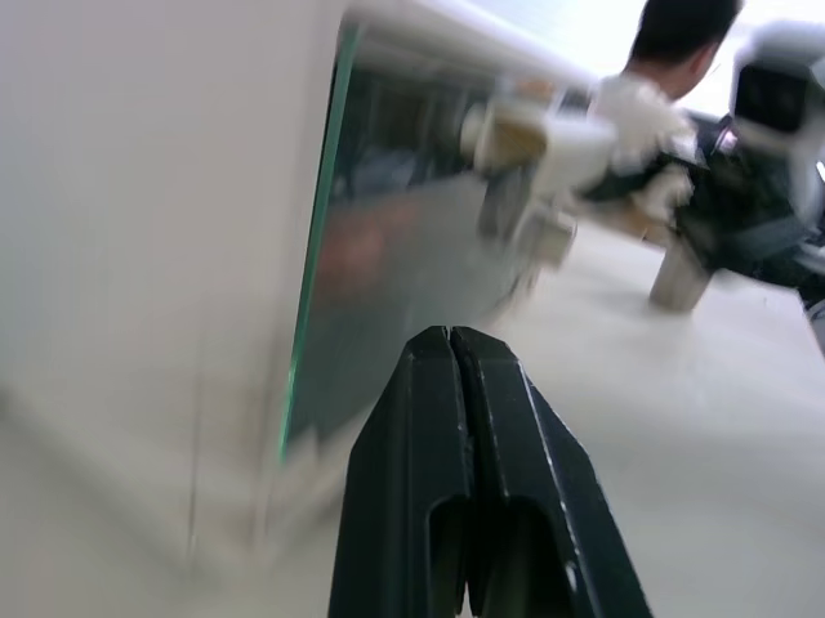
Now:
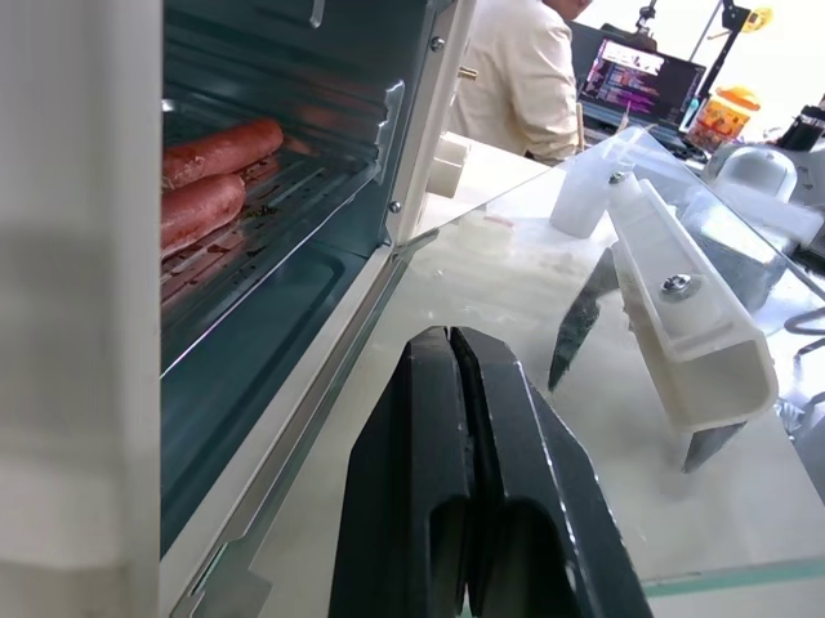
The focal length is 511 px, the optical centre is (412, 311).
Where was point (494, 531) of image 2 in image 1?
on the gripper
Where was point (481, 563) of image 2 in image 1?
on the gripper
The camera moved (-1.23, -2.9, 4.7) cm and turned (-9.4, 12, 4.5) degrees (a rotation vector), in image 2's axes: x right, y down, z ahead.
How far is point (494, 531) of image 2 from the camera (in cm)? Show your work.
Match in image 1: it moves with the camera, so can't triangulate
Depth by eye ≈ 6.0 cm
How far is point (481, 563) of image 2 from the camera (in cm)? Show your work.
Match in image 1: it moves with the camera, so can't triangulate
Depth by eye ≈ 6.3 cm
